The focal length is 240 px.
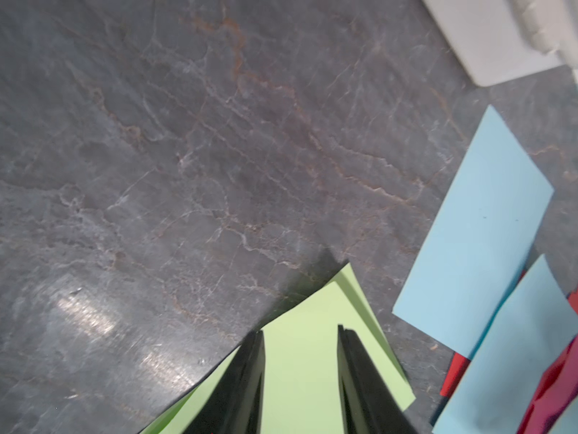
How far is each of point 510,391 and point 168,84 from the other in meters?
0.440

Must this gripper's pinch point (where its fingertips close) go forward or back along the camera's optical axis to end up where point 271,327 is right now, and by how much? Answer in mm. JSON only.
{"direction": "forward", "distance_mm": 74}

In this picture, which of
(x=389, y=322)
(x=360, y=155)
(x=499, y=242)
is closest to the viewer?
(x=360, y=155)

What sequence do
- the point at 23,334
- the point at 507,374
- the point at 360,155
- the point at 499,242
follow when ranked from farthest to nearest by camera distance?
the point at 507,374 > the point at 499,242 > the point at 360,155 > the point at 23,334

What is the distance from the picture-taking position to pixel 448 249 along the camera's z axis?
225 millimetres

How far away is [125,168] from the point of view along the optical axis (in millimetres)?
137

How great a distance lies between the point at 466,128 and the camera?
0.218 metres

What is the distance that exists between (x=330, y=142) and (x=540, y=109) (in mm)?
264

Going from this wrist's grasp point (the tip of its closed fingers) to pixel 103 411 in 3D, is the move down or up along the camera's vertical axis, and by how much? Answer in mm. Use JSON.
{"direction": "down", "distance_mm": 56}

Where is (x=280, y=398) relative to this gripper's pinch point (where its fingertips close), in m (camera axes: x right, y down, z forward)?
(-0.009, 0.075, 0.083)

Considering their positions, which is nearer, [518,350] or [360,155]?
[360,155]

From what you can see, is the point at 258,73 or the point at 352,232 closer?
the point at 258,73

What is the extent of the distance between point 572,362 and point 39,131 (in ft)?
1.941

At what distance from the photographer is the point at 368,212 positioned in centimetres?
19.2

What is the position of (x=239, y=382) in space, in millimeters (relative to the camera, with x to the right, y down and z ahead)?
(-14, 43, 70)

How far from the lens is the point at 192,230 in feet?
0.496

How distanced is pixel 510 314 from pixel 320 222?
0.820 ft

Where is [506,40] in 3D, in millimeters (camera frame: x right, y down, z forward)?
(154, -117, 162)

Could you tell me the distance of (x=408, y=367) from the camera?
0.729 feet

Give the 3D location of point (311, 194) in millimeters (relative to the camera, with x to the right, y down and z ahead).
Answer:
(17, -15, 174)

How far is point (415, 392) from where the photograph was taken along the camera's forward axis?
228mm

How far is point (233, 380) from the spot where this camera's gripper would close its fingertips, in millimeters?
32

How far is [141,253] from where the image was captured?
14.4 cm

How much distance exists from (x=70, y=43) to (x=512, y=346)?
445mm

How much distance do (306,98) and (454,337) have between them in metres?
0.253

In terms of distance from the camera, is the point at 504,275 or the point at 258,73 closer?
the point at 258,73

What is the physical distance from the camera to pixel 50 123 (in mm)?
125
